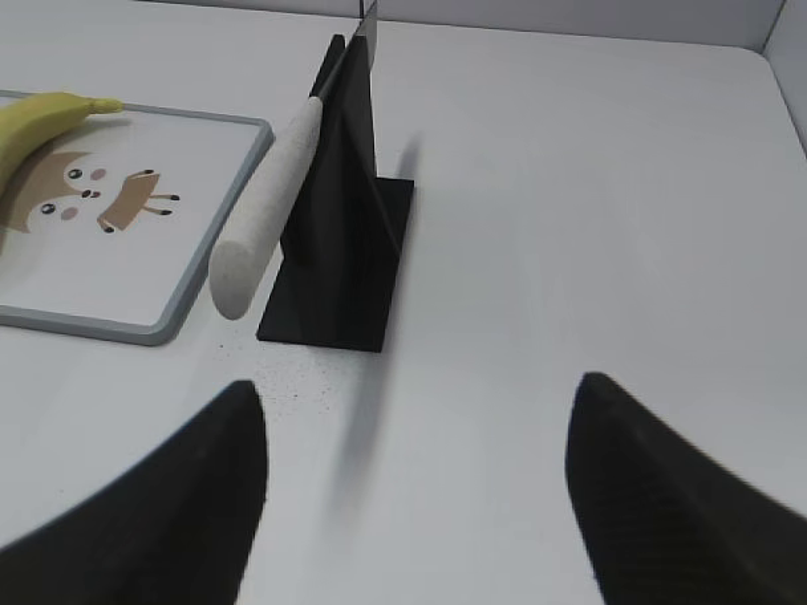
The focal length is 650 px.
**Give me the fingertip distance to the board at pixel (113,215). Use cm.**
41.9 centimeters.

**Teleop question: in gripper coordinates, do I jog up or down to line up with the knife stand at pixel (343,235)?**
Down.

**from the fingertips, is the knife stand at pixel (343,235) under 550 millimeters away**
Yes.

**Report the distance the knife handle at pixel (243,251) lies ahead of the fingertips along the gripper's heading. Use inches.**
5.6 inches.

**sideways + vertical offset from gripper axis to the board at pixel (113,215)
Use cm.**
Left: 21.2 centimeters, then down: 6.9 centimeters.

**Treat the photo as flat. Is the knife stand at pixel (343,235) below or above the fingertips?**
Above.

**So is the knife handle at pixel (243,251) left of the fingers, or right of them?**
Left.

